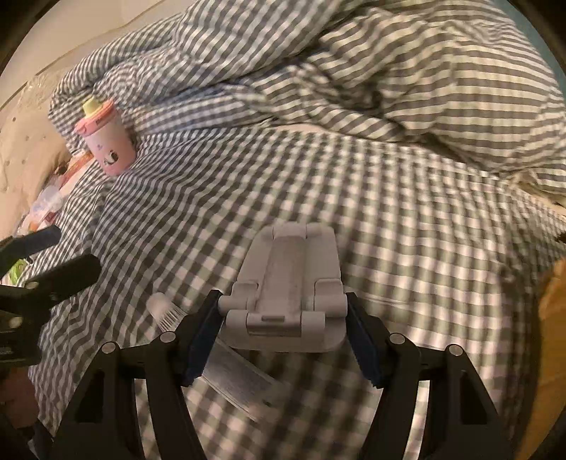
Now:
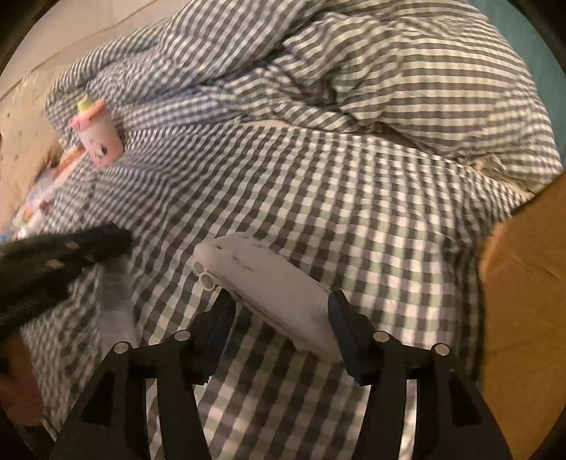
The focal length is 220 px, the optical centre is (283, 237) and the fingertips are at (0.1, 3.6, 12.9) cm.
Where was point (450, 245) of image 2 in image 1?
[506, 274]
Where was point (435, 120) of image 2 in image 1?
[486, 135]
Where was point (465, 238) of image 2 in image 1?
[516, 264]
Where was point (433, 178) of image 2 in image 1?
[484, 198]
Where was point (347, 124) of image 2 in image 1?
[392, 132]
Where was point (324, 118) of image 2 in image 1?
[368, 125]
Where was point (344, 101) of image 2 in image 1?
[389, 107]
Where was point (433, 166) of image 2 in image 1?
[483, 184]
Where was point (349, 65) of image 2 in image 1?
[399, 69]
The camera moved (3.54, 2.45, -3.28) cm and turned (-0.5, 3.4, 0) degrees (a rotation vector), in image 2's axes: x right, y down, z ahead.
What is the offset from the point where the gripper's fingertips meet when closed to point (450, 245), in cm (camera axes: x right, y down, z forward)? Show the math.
Match in image 1: (506, 274)
Lens distortion: too large to triangulate
Estimated depth ≈ 16.0 cm
Right of the camera ≈ 15.5 cm
Down from the camera ≈ 0.7 cm
From the fingertips = (right, down, depth) - fingertips = (15.5, 0.7, 16.0) - (0.1, 3.6, 12.9) = (15.4, -2.9, 3.1) cm
Between the fingers? no
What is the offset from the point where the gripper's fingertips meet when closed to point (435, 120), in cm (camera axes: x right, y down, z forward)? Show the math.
Match in image 1: (486, 135)
Lens distortion: too large to triangulate
Estimated depth ≈ 18.7 cm
Right of the camera ≈ 18.4 cm
Down from the camera ≈ -14.1 cm
From the fingertips = (right, down, depth) - fingertips = (18.4, -14.1, 18.7) - (0.1, 3.6, 12.9) = (18.3, -17.7, 5.8) cm
Between the fingers? no
